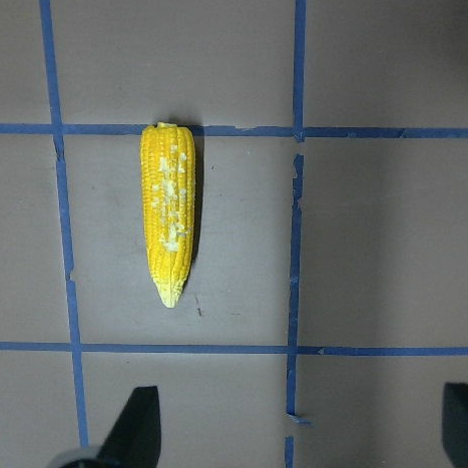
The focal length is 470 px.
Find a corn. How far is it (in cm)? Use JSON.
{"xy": [168, 171], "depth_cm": 42.5}
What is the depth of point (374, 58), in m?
0.448
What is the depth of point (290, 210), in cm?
48.7
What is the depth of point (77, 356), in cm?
53.0
